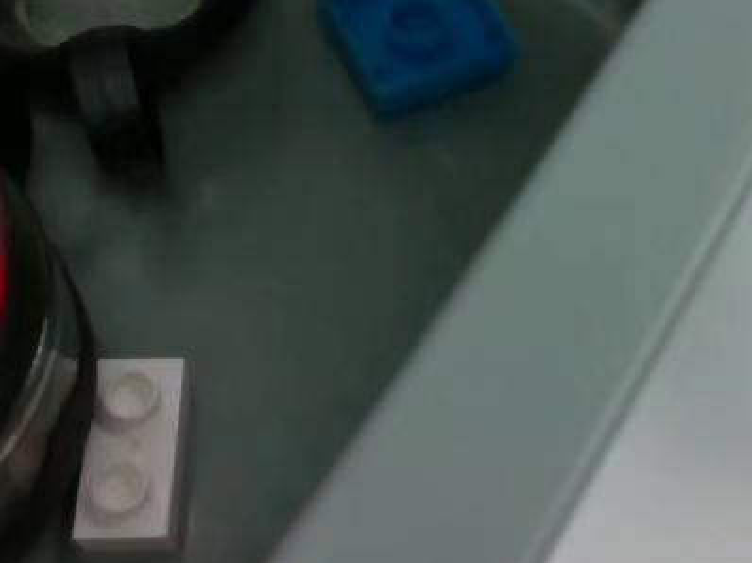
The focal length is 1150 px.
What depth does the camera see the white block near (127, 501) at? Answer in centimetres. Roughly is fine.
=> 19
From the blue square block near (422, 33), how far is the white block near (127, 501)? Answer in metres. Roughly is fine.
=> 0.11
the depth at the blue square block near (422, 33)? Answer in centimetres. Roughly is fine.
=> 24
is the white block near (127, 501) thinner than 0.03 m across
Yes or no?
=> Yes
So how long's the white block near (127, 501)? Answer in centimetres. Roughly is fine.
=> 3
